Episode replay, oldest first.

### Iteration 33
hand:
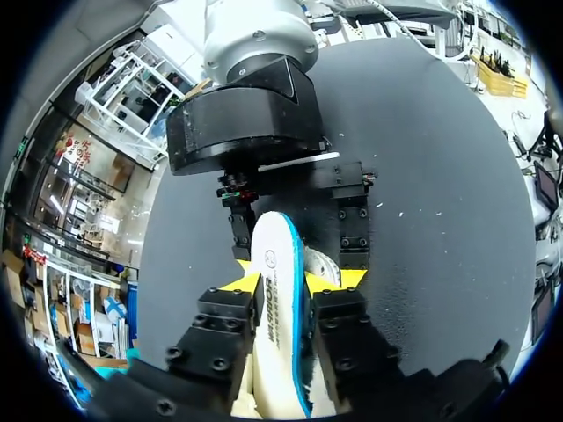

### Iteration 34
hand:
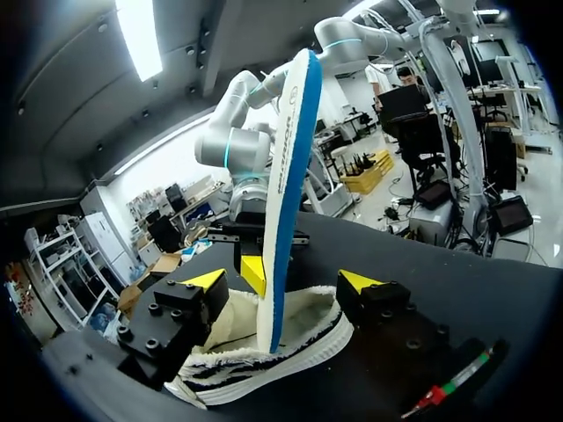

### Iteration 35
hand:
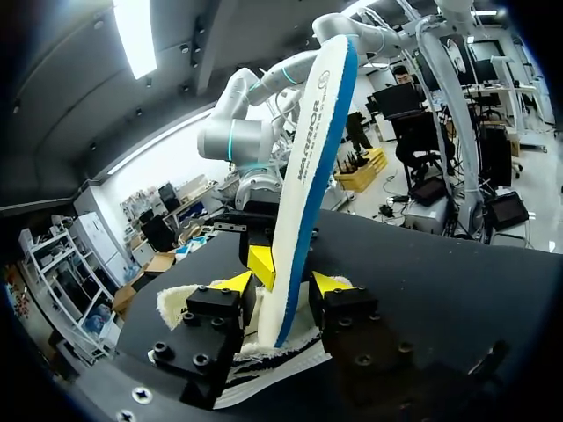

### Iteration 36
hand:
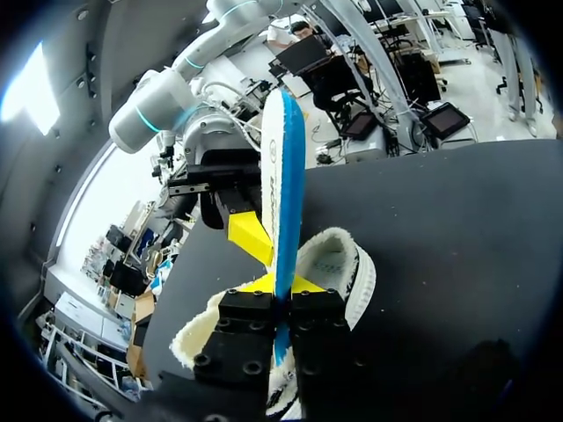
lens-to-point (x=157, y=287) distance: 101 centimetres.
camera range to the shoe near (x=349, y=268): 13 centimetres.
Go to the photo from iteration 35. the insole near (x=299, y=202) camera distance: 10 centimetres.
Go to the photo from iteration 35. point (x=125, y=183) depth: 338 centimetres.
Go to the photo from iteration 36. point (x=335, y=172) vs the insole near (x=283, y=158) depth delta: 22 centimetres.
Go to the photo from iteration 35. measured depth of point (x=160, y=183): 385 centimetres.
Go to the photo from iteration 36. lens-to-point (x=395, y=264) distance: 15 centimetres.
